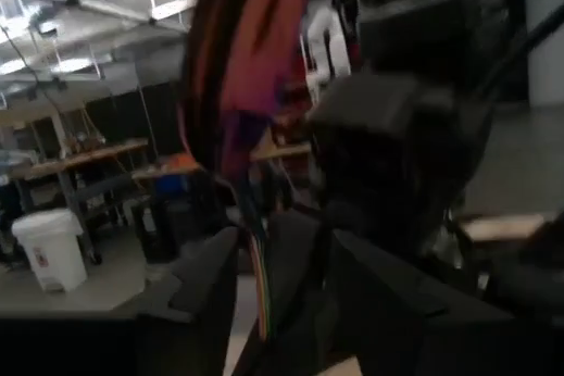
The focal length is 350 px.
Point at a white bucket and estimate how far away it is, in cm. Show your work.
Position in the image: (52, 249)
Endpoints: (38, 212), (75, 287)
Span in pixels = sqrt((75 - 38)^2 + (287 - 212)^2) = 84 px
Actual span: about 68.0 cm
Depth = focal length * actual span / span in pixels = 350 * 68.0 / 84 = 283.3 cm
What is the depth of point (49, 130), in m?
4.833
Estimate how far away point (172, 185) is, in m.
3.168
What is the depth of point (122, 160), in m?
3.860
